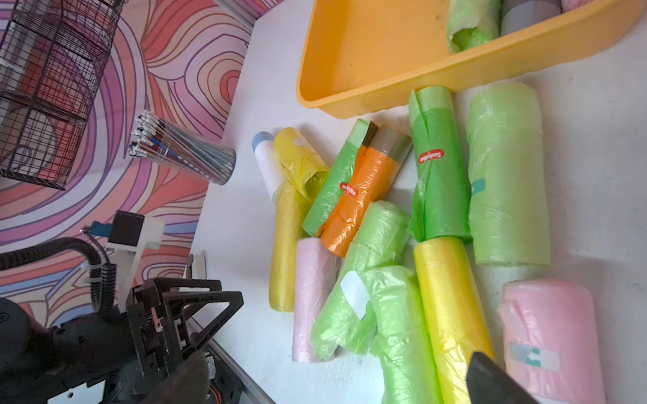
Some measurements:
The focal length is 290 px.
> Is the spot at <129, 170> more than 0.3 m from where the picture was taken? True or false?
true
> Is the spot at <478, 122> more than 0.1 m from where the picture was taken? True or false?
true
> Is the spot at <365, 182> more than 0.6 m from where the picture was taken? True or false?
false
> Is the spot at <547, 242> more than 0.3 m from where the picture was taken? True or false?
false
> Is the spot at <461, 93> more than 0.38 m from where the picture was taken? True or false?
false
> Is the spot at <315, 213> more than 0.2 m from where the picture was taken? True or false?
true
